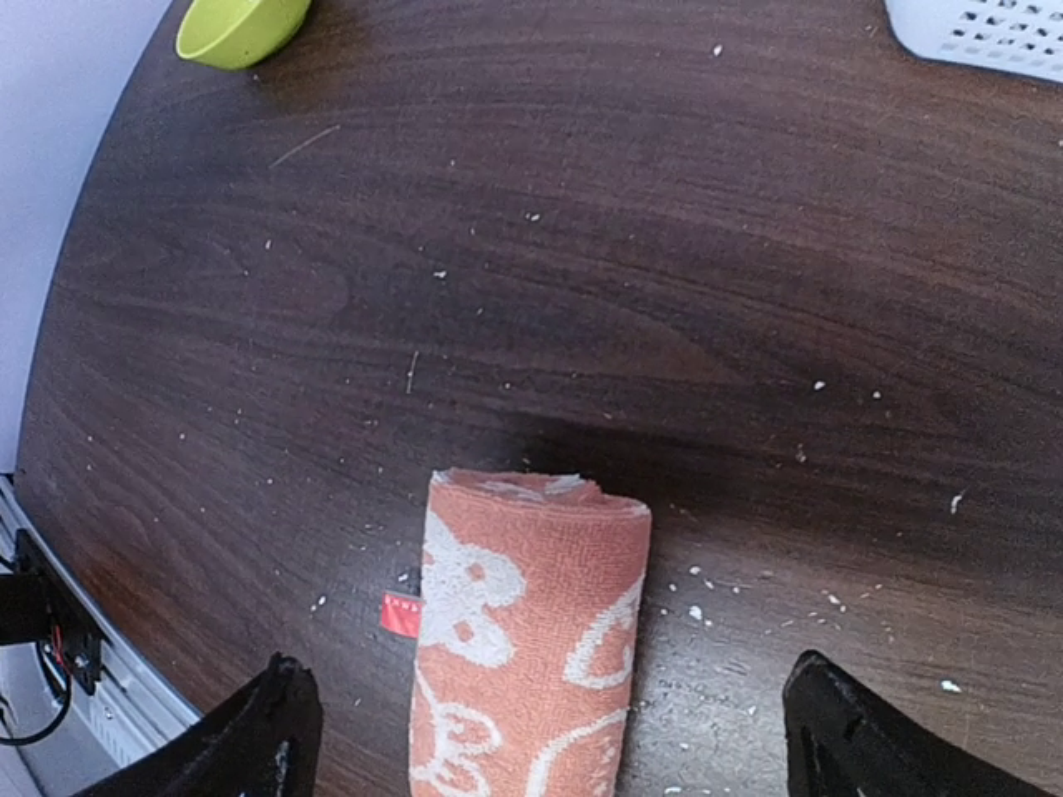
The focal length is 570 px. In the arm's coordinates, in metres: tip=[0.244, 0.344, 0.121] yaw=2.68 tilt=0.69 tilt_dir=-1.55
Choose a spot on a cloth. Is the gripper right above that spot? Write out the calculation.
Cloth: pixel (533, 557)
Spot straight below the gripper: (632, 619)
Gap right in the image ≈ -0.025 m
Gap up in the image ≈ 0.020 m
Image right, in the arm's axes = (cos(yaw), sin(yaw)) = (cos(2.68), sin(2.68)) = (-0.895, 0.445)
Image up, in the arm's axes = (-sin(yaw), cos(yaw)) = (-0.445, -0.895)
Move = gap right * image right + gap up * image up = -0.025 * (-0.895, 0.445) + 0.020 * (-0.445, -0.895) = (0.013, -0.029) m
Goal = tip + move = (0.244, 0.344) + (0.013, -0.029) = (0.257, 0.315) m
Length of the move = sqrt(0.013^2 + (-0.029)^2) = 0.032 m
Lined up (within 0.02 m)? 0.032 >= 0.02, so no
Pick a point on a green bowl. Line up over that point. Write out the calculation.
Green bowl: pixel (226, 34)
Spot straight below the gripper: (632, 619)
Gap right in the image ≈ -0.219 m
Gap up in the image ≈ 0.309 m
Image right, in the arm's axes = (cos(yaw), sin(yaw)) = (cos(2.68), sin(2.68)) = (-0.895, 0.445)
Image up, in the arm's axes = (-sin(yaw), cos(yaw)) = (-0.445, -0.895)
Move = gap right * image right + gap up * image up = -0.219 * (-0.895, 0.445) + 0.309 * (-0.445, -0.895) = (0.059, -0.374) m
Goal = tip + move = (0.244, 0.344) + (0.059, -0.374) = (0.303, -0.030) m
Length of the move = sqrt(0.059^2 + (-0.374)^2) = 0.379 m
Lined up already (within 0.02 m)? 0.379 >= 0.02, so no
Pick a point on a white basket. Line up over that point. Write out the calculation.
White basket: pixel (927, 29)
Spot straight below the gripper: (632, 619)
Gap right in the image ≈ 0.134 m
Gap up in the image ≈ 0.201 m
Image right, in the arm's axes = (cos(yaw), sin(yaw)) = (cos(2.68), sin(2.68)) = (-0.895, 0.445)
Image up, in the arm's axes = (-sin(yaw), cos(yaw)) = (-0.445, -0.895)
Move = gap right * image right + gap up * image up = 0.134 * (-0.895, 0.445) + 0.201 * (-0.445, -0.895) = (-0.209, -0.120) m
Goal = tip + move = (0.244, 0.344) + (-0.209, -0.120) = (0.035, 0.224) m
Length of the move = sqrt((-0.209)^2 + (-0.120)^2) = 0.241 m
Lined up already (within 0.02 m)? 0.241 >= 0.02, so no
